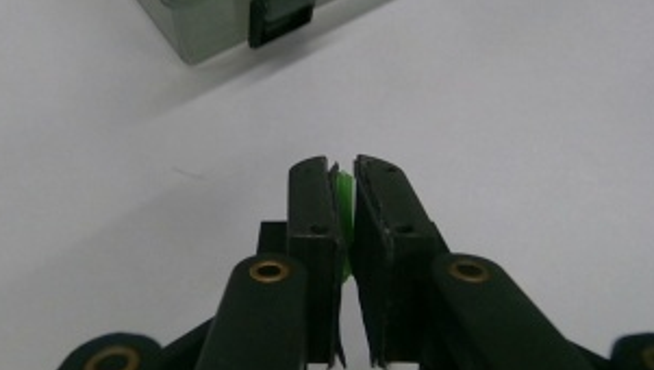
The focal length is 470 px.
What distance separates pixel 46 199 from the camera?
14.4 cm

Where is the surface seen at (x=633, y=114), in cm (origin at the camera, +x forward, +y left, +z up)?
(19.6, -12.2, 2.8)

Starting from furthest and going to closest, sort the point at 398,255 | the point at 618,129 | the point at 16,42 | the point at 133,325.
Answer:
the point at 618,129, the point at 16,42, the point at 133,325, the point at 398,255

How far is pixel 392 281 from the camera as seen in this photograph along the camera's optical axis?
7.7 cm

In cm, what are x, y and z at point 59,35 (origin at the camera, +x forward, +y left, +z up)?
(17.1, 10.2, 5.7)

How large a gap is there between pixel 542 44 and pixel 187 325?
0.591 ft

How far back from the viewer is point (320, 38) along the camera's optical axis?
0.189 metres

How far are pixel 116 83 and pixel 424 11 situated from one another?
130mm

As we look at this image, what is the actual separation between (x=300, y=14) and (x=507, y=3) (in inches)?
3.94

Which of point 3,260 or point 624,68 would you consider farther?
point 624,68

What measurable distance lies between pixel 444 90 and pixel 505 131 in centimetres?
2.8

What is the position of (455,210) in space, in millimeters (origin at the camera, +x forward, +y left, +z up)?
(165, -43, -8)

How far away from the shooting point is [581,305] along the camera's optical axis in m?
0.158

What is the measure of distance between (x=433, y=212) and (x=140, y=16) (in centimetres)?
13.5

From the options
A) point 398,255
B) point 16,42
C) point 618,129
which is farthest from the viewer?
point 618,129

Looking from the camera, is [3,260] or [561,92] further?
[561,92]

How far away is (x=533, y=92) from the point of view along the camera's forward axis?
19.3cm

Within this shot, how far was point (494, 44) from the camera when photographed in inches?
7.94

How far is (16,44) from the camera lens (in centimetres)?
16.7

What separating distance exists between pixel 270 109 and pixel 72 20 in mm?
87

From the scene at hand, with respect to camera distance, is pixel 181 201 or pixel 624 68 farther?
pixel 624 68

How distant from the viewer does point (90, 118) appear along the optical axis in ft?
0.520

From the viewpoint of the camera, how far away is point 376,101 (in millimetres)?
180
